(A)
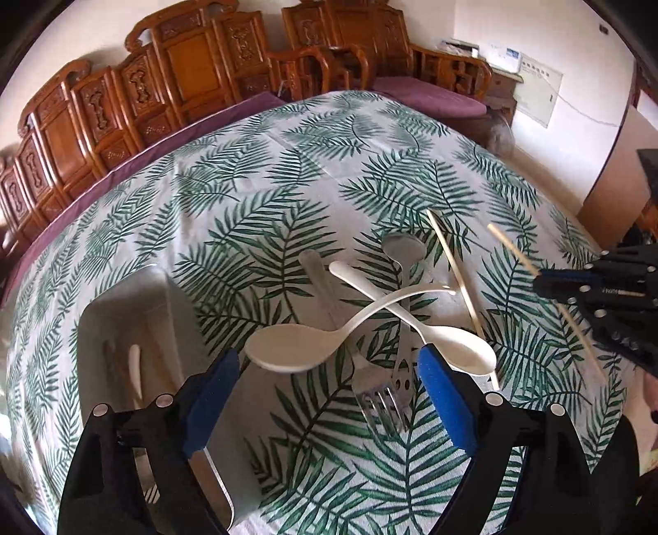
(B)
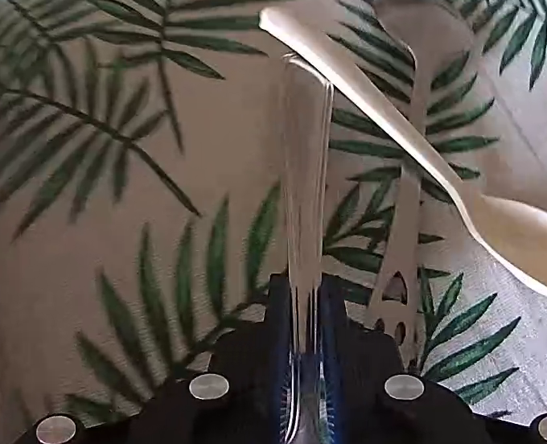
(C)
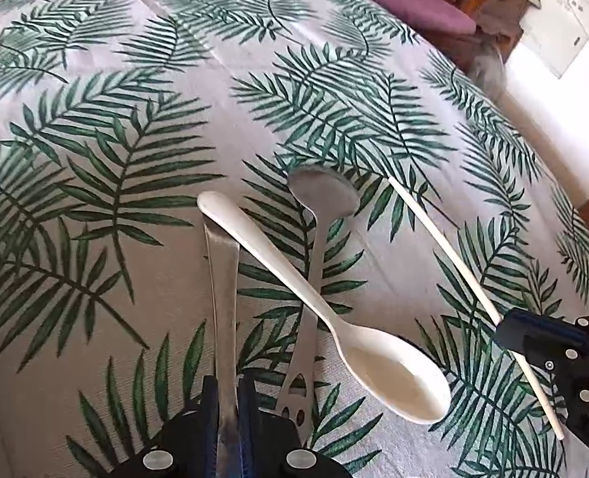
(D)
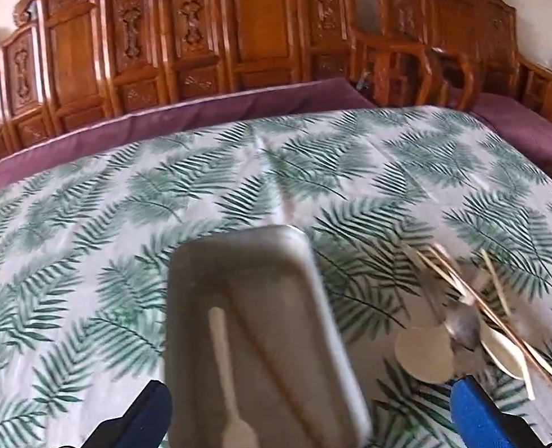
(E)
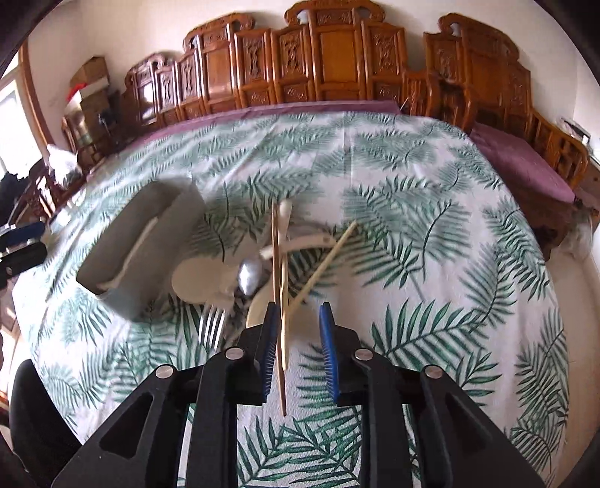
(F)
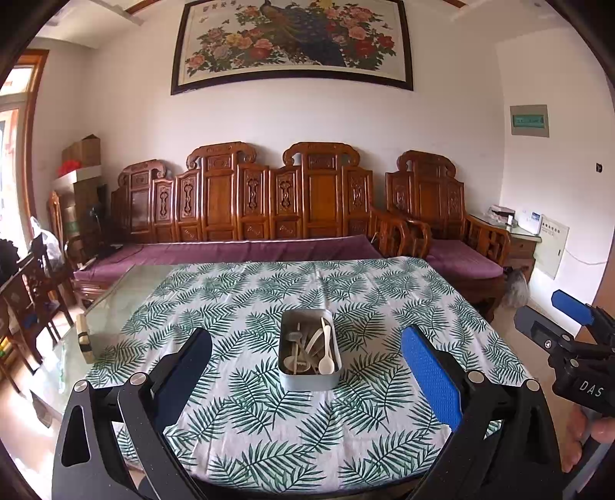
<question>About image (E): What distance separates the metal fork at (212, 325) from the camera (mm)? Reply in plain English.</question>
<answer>That's 187 mm.</answer>
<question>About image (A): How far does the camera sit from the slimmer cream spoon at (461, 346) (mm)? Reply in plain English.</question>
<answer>Somewhere near 173 mm.</answer>
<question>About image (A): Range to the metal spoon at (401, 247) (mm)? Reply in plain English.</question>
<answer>The metal spoon at (401, 247) sits about 229 mm away.</answer>
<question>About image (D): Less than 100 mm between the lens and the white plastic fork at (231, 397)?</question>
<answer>No</answer>
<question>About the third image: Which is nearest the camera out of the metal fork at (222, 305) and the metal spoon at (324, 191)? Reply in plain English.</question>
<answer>The metal fork.</answer>
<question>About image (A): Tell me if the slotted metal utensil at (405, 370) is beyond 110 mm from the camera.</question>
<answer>Yes</answer>
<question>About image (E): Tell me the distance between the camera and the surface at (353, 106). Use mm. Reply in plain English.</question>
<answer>Roughly 888 mm from the viewpoint.</answer>
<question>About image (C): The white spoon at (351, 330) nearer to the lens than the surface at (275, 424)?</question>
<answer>No</answer>
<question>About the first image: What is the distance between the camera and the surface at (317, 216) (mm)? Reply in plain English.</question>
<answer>Roughly 260 mm from the viewpoint.</answer>
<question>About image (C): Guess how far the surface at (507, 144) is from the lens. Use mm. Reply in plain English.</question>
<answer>About 329 mm.</answer>
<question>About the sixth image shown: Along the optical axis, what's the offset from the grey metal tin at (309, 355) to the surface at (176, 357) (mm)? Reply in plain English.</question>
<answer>That's about -395 mm.</answer>
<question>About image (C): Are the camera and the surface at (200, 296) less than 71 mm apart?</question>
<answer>No</answer>
